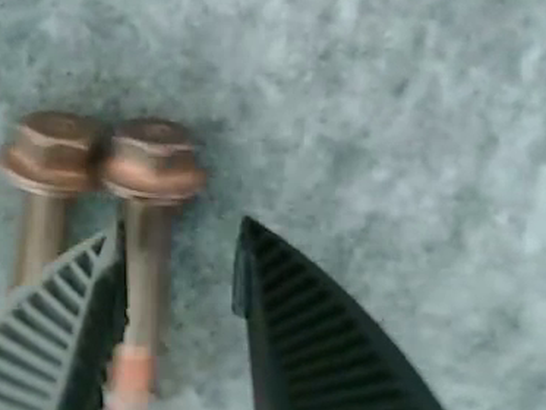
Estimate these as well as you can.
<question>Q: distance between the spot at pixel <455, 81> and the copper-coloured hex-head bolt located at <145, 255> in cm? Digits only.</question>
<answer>7.0</answer>
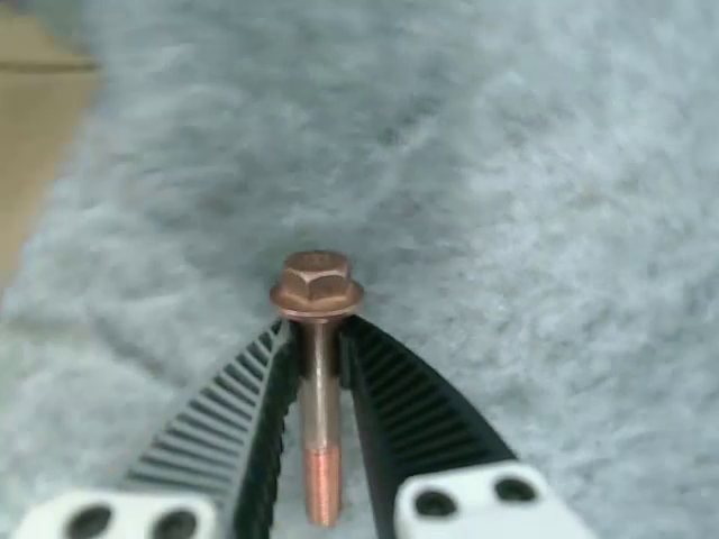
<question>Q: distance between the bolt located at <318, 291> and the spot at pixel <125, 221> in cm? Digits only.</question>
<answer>5.0</answer>
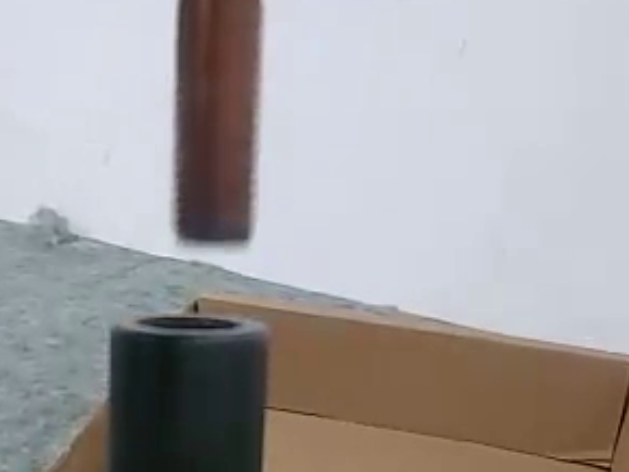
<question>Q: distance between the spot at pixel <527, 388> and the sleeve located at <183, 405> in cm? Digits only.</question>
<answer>26.3</answer>
